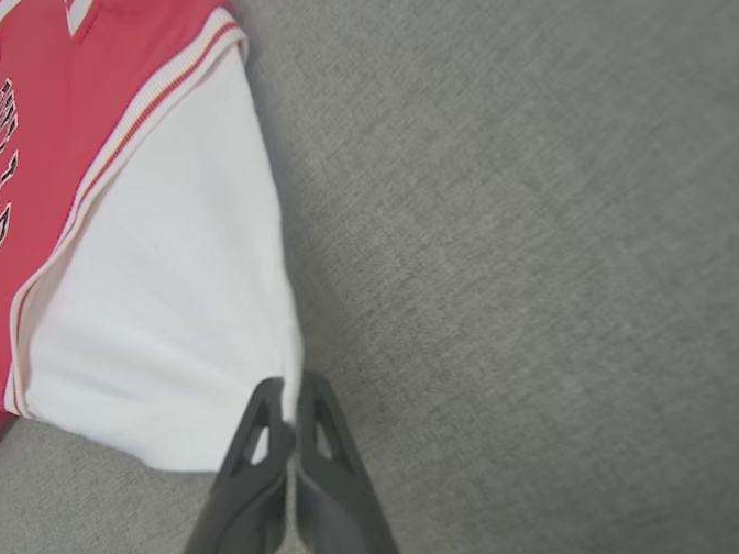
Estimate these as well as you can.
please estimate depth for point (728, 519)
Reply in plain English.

Looks like 3.3 inches.

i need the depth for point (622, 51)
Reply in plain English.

I'd say 4.1 inches.

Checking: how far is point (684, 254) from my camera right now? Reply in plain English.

3.6 inches, roughly.

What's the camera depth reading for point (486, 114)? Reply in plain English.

4.6 inches or so.

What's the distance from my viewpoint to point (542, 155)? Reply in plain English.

4.3 inches.

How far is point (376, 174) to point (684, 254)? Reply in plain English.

Around 2.5 inches.

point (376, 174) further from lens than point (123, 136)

No

